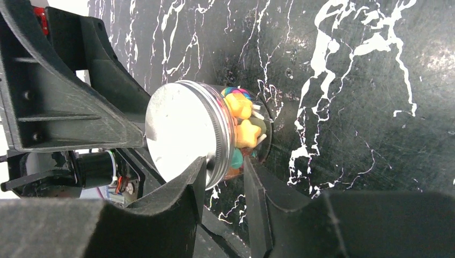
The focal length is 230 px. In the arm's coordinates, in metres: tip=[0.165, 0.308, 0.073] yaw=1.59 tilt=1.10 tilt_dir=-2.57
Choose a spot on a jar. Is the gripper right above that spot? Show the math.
Jar: at (207, 120)
Spot straight below the gripper: (225, 161)
Gap right in the picture ≈ -0.004 m
Gap up in the picture ≈ 0.026 m
Picture right, in the arm's axes = (cos(yaw), sin(yaw)) = (cos(1.59), sin(1.59)) = (-0.019, 1.000)
Picture up, in the arm's axes = (-sin(yaw), cos(yaw)) = (-1.000, -0.019)
Move = gap right · picture right + gap up · picture up = -0.004 · (-0.019, 1.000) + 0.026 · (-1.000, -0.019) = (-0.026, -0.004) m
Goal = tip + move = (0.165, 0.308) + (-0.026, -0.004) = (0.139, 0.304) m
Distance to move = √((-0.026)² + (-0.004)²) = 0.026 m
Lined up (within 0.02 m)? 0.026 ≥ 0.02, so no
